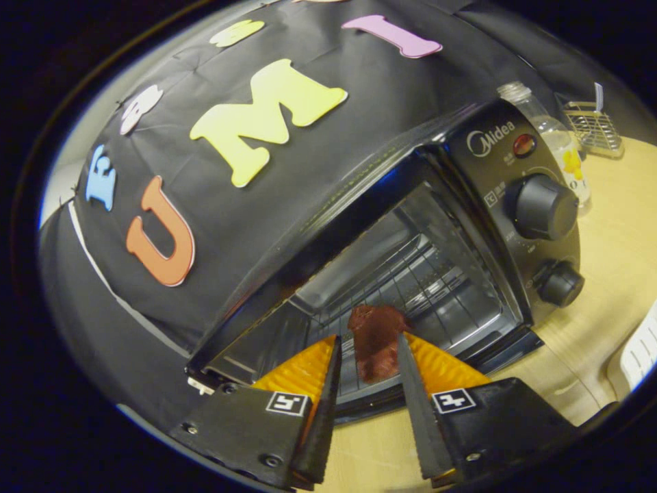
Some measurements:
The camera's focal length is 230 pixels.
**Question:** distance from camera to the point at (x=370, y=393)?
**Answer:** 18.1 centimetres

**Question:** How far back from the lens is the point at (x=493, y=270)?
**Answer:** 9.9 centimetres

**Question:** Depth of the point at (x=323, y=398) from the viewer?
**Answer:** 7.0 centimetres

**Question:** distance camera the point at (x=527, y=180)
**Answer:** 6.8 centimetres

